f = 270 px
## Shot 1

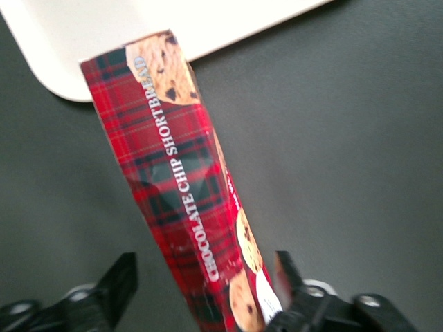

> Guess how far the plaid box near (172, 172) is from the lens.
111 millimetres
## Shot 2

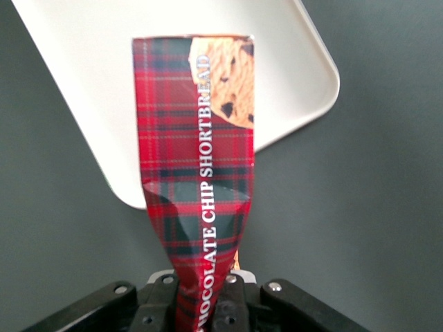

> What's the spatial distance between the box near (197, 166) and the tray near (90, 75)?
271 millimetres
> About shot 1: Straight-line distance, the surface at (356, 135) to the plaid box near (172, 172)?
158 millimetres
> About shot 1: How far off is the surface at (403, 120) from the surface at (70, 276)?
280 millimetres
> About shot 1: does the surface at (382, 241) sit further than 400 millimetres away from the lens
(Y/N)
N
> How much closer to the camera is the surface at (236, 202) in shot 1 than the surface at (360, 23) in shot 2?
103 millimetres
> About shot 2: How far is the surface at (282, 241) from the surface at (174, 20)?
263 millimetres
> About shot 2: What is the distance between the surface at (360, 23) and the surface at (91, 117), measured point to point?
303 millimetres
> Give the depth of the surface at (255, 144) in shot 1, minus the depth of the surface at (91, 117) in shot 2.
-92 millimetres
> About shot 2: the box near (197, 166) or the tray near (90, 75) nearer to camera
The box
